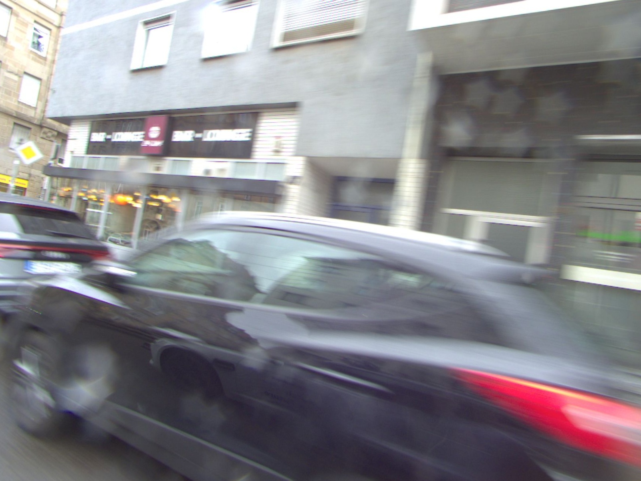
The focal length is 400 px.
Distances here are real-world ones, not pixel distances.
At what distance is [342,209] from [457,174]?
2512 mm

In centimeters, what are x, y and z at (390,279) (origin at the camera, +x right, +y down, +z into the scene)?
(30, 16, 172)

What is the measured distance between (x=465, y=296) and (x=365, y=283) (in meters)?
0.49

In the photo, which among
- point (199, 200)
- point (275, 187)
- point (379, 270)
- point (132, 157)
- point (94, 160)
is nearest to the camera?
point (379, 270)

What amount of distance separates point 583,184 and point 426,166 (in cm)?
228

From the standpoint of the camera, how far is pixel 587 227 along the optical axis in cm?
653

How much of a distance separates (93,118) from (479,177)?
446 inches

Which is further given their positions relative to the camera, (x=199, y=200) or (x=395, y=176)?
(x=199, y=200)

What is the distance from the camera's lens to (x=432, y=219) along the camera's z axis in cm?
658

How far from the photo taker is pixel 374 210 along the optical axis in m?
8.14

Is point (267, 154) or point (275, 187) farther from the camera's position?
point (267, 154)

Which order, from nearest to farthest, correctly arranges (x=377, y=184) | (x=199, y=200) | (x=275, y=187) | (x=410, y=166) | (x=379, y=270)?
(x=379, y=270) → (x=410, y=166) → (x=275, y=187) → (x=377, y=184) → (x=199, y=200)

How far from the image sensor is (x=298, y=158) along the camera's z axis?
25.4 ft

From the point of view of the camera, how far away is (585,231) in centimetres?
583

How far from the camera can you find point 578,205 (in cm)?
577

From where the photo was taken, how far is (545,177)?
626 centimetres

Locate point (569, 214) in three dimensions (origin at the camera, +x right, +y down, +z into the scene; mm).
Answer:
(3457, -351, 5521)

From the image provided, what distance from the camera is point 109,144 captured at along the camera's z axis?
38.2 ft

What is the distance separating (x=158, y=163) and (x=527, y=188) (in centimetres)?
861

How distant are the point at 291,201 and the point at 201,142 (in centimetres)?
329

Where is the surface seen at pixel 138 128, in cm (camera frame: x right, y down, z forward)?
(-500, -298, 1096)

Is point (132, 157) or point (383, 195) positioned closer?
point (383, 195)

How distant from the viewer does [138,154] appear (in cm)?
1079
